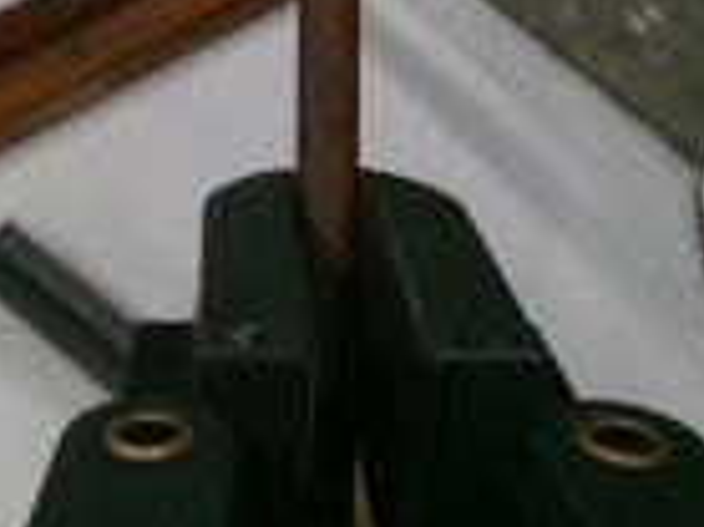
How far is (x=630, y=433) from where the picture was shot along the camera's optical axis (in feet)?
0.24

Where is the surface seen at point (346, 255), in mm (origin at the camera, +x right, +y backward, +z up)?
(-1, -93, 1)

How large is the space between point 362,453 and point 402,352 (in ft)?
0.04

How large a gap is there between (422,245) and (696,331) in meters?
0.12

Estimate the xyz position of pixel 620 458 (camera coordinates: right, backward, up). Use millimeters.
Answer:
(16, -70, -12)

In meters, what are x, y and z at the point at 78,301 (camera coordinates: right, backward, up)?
(-0.048, -0.187, -0.007)

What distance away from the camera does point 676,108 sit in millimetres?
214

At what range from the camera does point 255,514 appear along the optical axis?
0.07 metres

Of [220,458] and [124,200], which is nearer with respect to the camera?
[220,458]

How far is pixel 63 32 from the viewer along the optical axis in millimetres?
234

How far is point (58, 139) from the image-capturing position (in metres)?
0.23

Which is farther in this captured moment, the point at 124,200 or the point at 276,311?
the point at 124,200

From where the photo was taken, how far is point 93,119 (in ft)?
0.75

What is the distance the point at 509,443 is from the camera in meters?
0.08

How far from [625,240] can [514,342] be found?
0.14m

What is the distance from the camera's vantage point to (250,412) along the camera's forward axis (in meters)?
0.07

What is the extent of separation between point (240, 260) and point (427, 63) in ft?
0.52

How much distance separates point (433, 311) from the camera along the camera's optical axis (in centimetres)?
7.9

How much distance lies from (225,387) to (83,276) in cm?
14.1

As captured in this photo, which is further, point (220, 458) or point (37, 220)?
point (37, 220)
